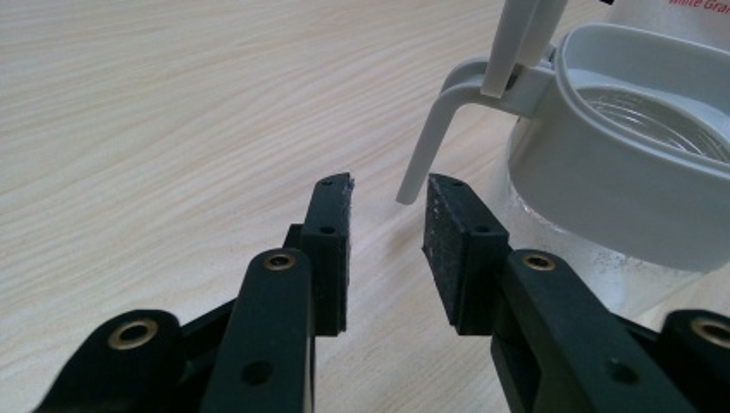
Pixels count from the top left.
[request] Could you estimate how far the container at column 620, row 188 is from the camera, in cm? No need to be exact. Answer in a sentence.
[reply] I'd say 10cm.
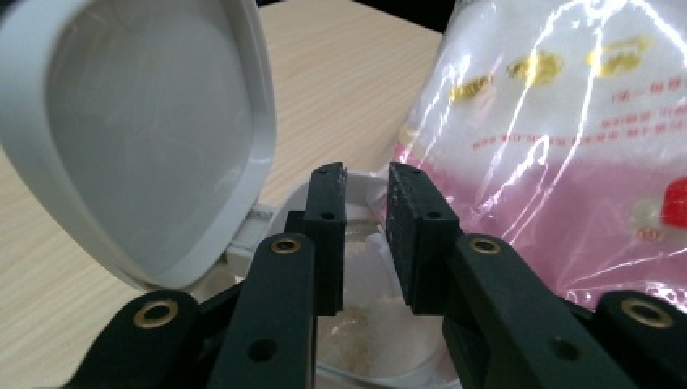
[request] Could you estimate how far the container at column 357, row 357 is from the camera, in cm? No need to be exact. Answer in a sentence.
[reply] I'd say 19cm.
